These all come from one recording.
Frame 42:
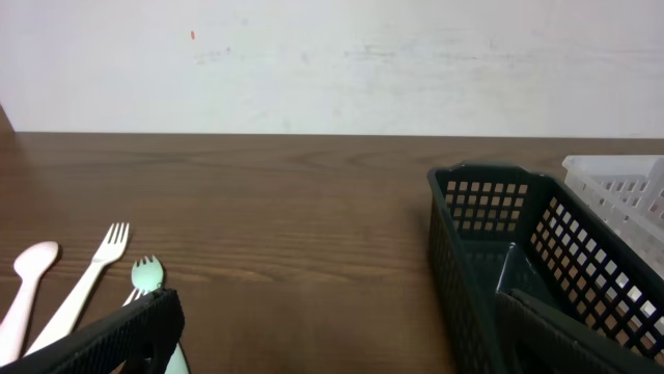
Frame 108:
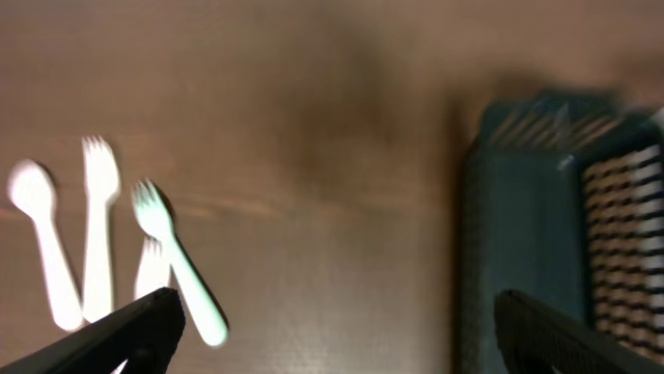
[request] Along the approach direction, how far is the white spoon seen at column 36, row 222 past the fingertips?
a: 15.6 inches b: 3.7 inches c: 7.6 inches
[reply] c
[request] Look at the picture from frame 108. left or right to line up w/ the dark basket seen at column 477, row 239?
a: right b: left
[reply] a
